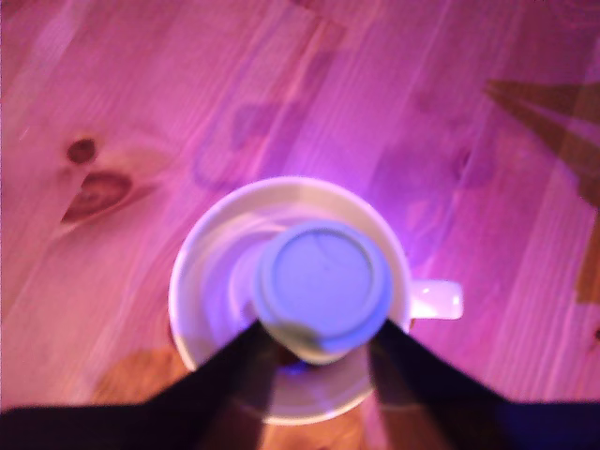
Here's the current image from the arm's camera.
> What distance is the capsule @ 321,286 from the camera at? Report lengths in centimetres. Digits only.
9.6
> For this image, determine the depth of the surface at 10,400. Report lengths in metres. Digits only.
0.206
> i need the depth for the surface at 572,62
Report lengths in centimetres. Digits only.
25.4
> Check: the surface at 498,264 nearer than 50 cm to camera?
Yep.
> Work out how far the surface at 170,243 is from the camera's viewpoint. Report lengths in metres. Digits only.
0.223
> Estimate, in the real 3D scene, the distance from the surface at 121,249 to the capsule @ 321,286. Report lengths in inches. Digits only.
6.3
